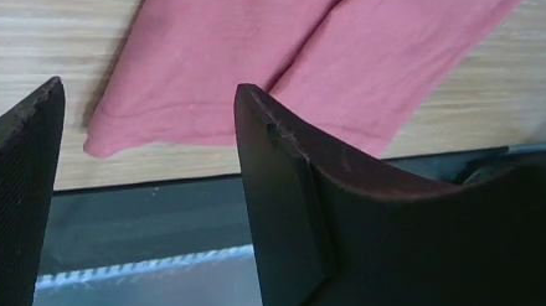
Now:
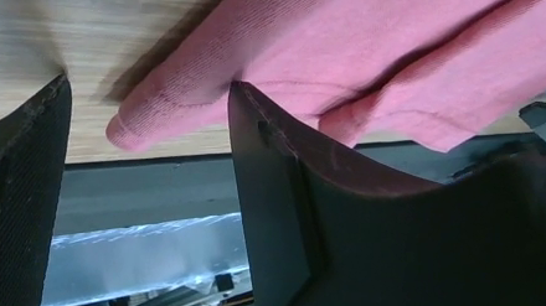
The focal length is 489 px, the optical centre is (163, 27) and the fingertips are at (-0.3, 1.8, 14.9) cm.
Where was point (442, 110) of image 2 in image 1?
[348, 123]
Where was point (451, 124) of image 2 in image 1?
[362, 134]
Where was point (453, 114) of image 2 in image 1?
[360, 125]
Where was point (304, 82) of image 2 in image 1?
[210, 102]
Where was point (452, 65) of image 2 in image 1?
[320, 81]
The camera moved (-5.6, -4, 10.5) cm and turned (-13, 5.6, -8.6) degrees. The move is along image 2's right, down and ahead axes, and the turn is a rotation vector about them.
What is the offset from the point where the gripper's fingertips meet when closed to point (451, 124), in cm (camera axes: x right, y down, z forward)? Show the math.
In image 1: (362, 134)
Lens distortion: small
Corrected for the turn = (362, 134) rotated by (13, -5.6, 8.6) degrees = (295, 43)
Shift in x = 295 - 451 = -156 px
Pixels from centre = 295 - 163 = 132 px
Depth = (focal length * move right - pixels from centre * move ahead) / shift = (489 * (-5.6) - 132 * 10.5) / (-156) = (-2738.4 - 1386) / (-156) = -4124.4 / (-156) = 26.4 cm
Right of the camera ≈ 15.7 cm
Down from the camera ≈ 5.3 cm
Offset = (right, down, depth) - fingertips = (15.7, 5.3, 26.4) - (-0.3, 1.8, 14.9) = (16.0, 3.5, 11.5) cm
Between the fingers? no
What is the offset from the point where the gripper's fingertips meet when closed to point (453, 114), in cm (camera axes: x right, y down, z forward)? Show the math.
In image 1: (360, 125)
Lens distortion: small
Corrected for the turn = (360, 125) rotated by (13, -5.6, 8.6) degrees = (295, 35)
Shift in x = 295 - 453 = -158 px
Pixels from centre = 295 - 163 = 132 px
Depth = (focal length * move right - pixels from centre * move ahead) / shift = (489 * (-5.6) - 132 * 10.5) / (-158) = (-2738.4 - 1386) / (-158) = -4124.4 / (-158) = 26.1 cm
Right of the camera ≈ 15.7 cm
Down from the camera ≈ 4.7 cm
Offset = (right, down, depth) - fingertips = (15.7, 4.7, 26.1) - (-0.3, 1.8, 14.9) = (16.0, 2.9, 11.2) cm
Between the fingers? no
